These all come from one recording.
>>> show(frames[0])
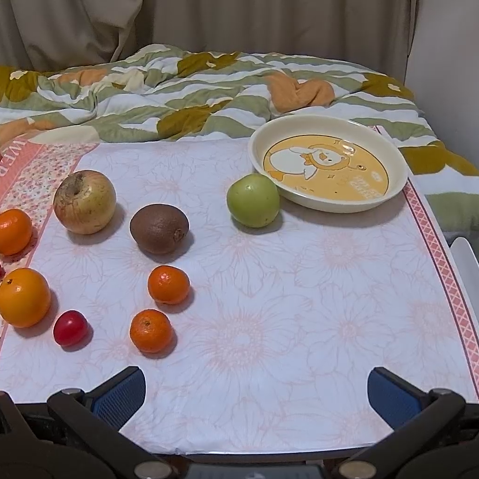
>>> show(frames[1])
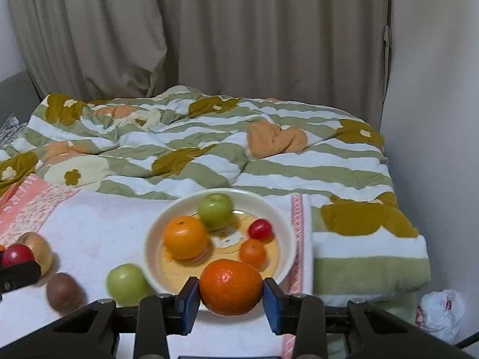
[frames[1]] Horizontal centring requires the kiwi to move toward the right.
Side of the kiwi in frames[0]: left.
